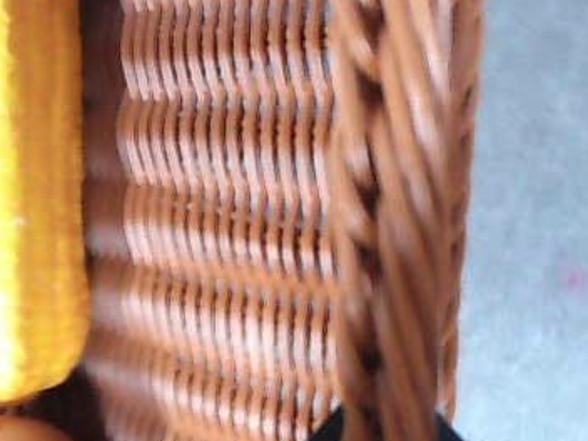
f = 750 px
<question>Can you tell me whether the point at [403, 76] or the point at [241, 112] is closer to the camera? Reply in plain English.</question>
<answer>The point at [403, 76] is closest.</answer>
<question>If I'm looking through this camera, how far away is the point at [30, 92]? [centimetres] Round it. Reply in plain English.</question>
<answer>The depth is 19 cm.</answer>
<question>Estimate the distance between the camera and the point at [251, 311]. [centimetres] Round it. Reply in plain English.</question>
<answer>I'd say 18 cm.</answer>
